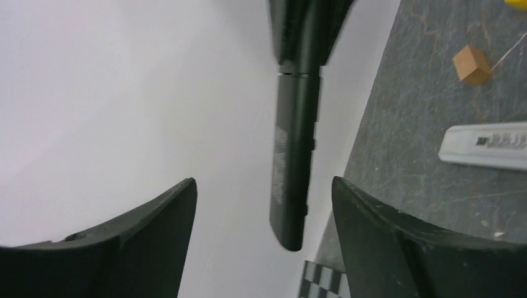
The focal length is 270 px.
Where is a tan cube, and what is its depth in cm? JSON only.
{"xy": [473, 65], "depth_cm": 34.2}
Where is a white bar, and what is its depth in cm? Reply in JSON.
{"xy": [491, 146], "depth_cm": 28.6}
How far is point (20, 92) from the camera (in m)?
0.529
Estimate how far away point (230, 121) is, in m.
0.620
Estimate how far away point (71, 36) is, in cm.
54.1
